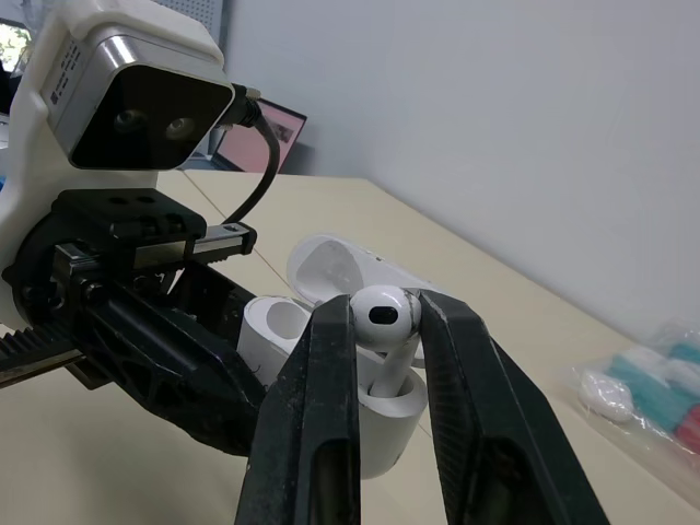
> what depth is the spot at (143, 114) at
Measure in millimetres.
The spot at (143, 114) appears at a camera distance of 115 millimetres.
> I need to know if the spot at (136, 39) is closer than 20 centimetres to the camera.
yep
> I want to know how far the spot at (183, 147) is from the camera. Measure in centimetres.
The spot at (183, 147) lies at roughly 13.6 centimetres from the camera.
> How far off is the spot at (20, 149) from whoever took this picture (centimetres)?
The spot at (20, 149) appears at a camera distance of 11.7 centimetres.
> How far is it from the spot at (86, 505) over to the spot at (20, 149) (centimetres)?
The real-world distance between the spot at (86, 505) and the spot at (20, 149) is approximately 18.1 centimetres.
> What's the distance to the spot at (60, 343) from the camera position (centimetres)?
The range from the camera to the spot at (60, 343) is 11.9 centimetres.
